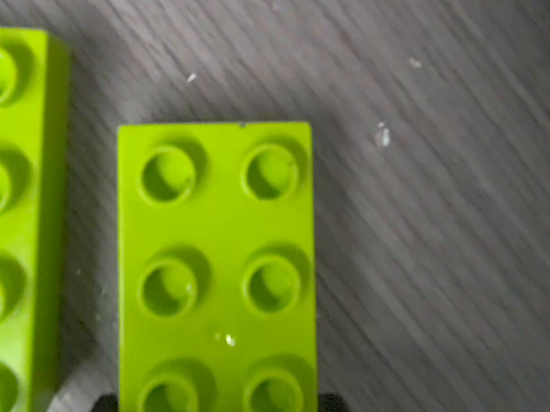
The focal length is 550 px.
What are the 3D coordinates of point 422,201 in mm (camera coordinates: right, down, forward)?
(29, -2, 116)

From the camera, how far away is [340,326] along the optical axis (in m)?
0.117

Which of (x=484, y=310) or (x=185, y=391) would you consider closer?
(x=185, y=391)

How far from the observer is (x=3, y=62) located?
81 millimetres

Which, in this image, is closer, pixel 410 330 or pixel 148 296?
pixel 148 296

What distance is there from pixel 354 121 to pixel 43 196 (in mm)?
61

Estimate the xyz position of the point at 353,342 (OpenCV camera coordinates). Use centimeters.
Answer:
(1.5, 2.5, 11.8)

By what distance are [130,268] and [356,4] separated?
0.212 ft

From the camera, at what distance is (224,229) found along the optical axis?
0.094 m

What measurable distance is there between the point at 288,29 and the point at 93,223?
52 millimetres

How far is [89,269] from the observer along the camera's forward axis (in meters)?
0.107

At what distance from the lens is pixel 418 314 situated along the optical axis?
0.119 meters

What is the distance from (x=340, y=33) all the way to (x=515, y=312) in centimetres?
6.4

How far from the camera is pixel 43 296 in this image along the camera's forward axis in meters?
0.094

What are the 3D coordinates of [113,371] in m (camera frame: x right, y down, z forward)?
(-0.032, 0.029, 0.111)

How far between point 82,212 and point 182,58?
0.112 ft

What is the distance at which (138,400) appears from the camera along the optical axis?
0.090 m

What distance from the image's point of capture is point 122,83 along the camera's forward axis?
0.339ft

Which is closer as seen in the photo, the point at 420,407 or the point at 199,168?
the point at 199,168

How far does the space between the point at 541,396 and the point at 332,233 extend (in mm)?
54

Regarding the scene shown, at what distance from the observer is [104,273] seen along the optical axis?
10.8 cm
